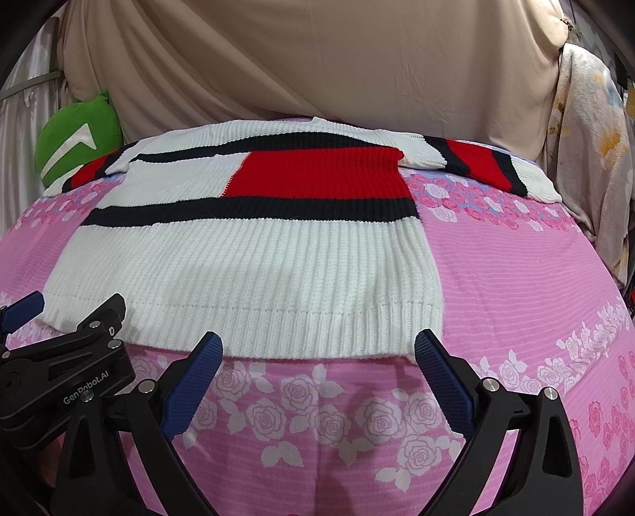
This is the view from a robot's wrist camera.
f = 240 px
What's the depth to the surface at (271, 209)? 225 millimeters
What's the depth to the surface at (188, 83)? 397 millimeters
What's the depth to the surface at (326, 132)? 352 millimeters
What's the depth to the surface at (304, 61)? 355 millimeters
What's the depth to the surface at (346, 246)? 192 millimeters
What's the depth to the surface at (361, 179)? 269 millimeters
